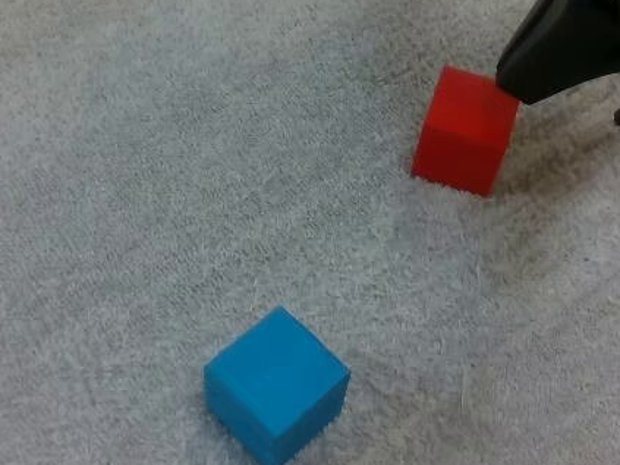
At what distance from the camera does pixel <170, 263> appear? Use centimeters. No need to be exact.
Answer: about 41 cm
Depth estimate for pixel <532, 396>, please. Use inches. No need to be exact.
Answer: about 15 in
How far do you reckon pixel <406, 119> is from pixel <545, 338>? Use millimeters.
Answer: about 136 mm
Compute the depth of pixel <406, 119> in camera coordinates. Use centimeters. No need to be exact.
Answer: about 46 cm
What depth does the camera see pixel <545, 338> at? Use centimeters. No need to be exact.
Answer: about 39 cm
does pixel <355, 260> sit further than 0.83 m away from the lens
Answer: no
